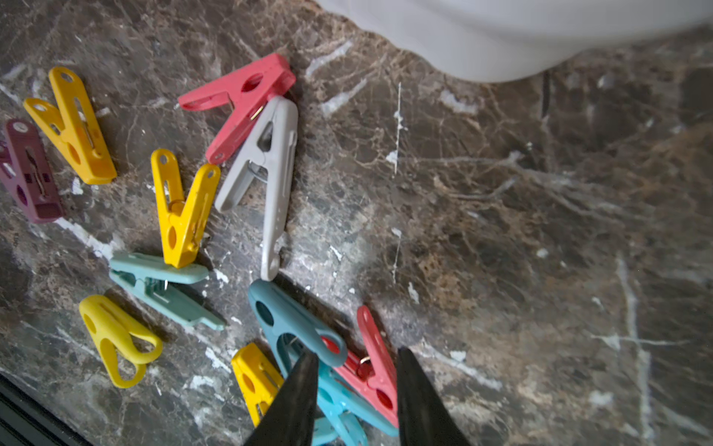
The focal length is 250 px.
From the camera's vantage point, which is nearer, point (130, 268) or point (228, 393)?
point (130, 268)

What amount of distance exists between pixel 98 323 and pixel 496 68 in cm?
23.9

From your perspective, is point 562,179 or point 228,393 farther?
point 228,393

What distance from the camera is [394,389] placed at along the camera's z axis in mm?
118

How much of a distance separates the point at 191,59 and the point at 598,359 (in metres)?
0.228

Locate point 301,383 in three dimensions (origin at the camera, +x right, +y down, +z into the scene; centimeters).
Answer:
(-1.6, 4.6, 7.6)

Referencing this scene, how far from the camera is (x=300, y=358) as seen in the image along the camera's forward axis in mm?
87

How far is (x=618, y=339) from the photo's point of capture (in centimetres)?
10.5

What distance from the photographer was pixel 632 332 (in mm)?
104

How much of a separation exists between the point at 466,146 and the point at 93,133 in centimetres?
19.4

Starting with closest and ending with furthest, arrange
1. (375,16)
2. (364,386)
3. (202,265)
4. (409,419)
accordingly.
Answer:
(409,419) → (375,16) → (364,386) → (202,265)

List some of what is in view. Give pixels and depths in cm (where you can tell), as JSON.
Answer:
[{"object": "dark teal peg", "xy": [293, 320], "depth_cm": 12.0}, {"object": "loose grey peg", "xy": [270, 174], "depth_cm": 10.9}, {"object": "purple peg", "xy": [27, 170]}, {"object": "red peg", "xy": [238, 100], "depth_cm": 10.9}]

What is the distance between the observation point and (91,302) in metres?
0.154

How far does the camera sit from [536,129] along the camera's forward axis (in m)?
0.098

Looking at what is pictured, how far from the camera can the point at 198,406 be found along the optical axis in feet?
0.543

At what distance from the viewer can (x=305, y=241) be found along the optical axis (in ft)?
0.417

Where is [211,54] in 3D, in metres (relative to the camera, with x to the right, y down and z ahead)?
(-0.069, -0.075, 0.120)

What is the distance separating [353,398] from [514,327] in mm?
83
